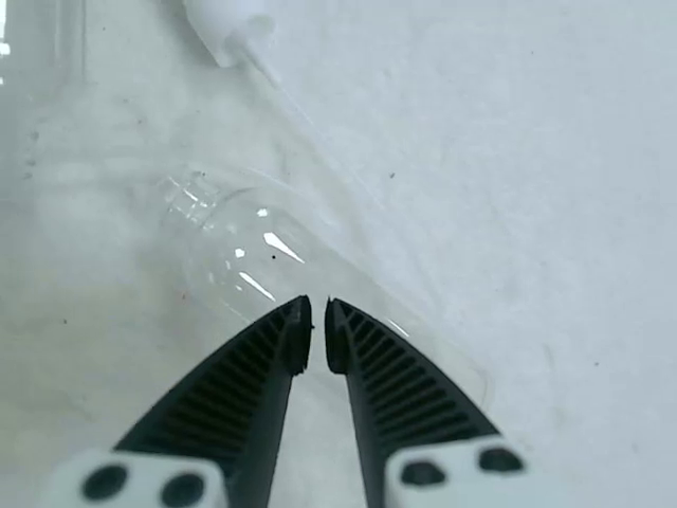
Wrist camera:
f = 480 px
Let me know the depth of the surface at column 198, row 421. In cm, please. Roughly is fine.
9

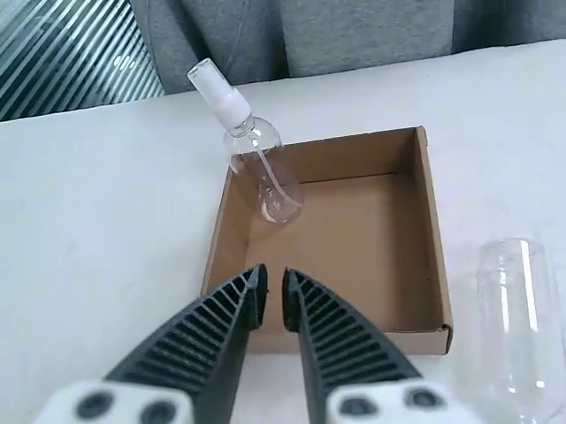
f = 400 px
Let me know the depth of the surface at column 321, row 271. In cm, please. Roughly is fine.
32

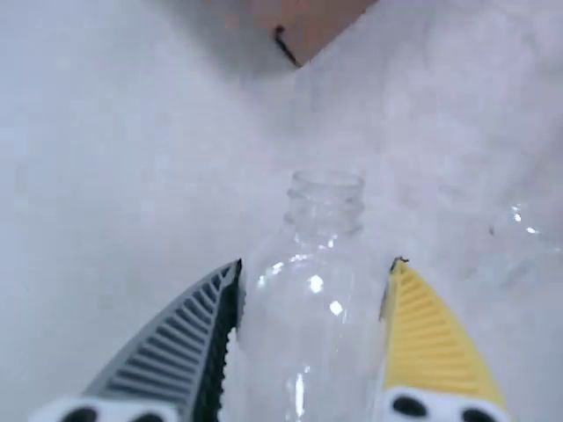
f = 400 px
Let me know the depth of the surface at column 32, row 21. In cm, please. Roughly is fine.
24

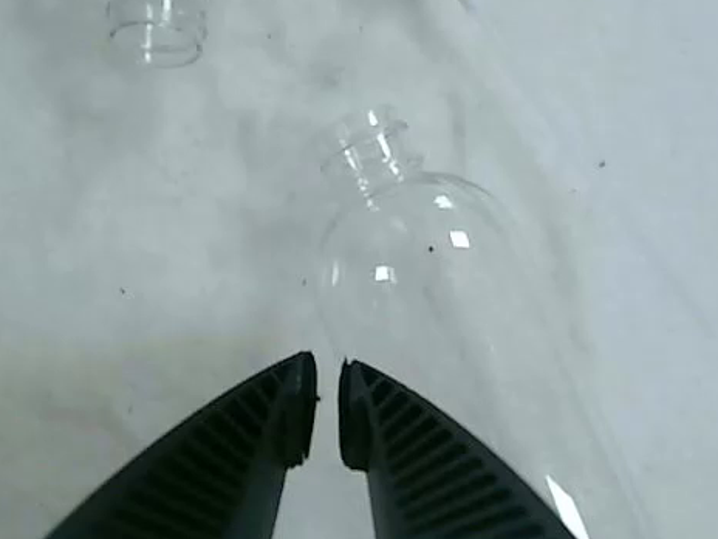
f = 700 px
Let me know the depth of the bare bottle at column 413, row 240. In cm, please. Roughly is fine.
17

